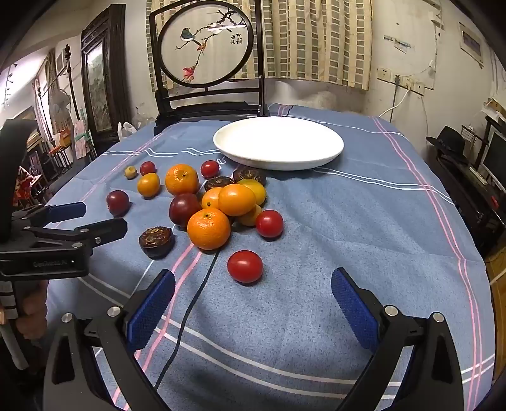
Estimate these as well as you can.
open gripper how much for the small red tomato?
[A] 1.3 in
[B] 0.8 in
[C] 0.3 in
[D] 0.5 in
A
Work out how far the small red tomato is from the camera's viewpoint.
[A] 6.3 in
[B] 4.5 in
A
